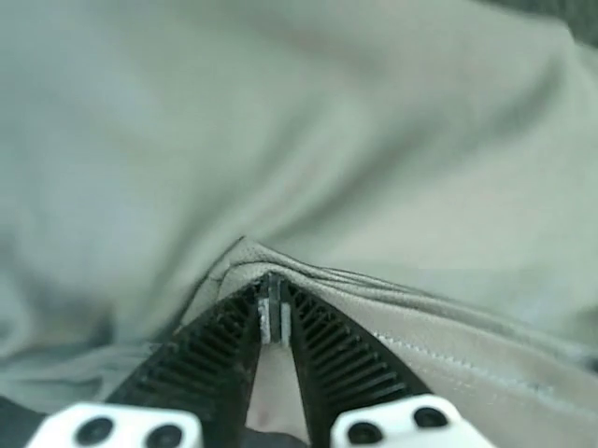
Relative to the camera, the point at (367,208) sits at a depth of 13.0 centimeters.
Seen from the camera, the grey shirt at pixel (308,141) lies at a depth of 12.4 centimeters.
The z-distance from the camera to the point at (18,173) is 12.1 centimeters.
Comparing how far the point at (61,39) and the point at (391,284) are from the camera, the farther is the point at (391,284).
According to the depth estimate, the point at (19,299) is 12.6 centimeters from the camera.
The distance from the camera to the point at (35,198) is 12.3 centimeters.
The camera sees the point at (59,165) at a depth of 12.1 centimeters.
